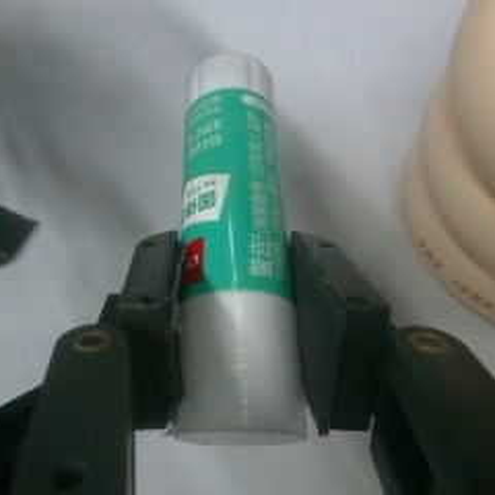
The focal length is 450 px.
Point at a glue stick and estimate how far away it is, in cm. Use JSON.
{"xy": [242, 405], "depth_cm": 6.9}
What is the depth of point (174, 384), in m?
0.07
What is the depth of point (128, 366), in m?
0.06
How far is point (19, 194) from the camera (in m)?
0.24
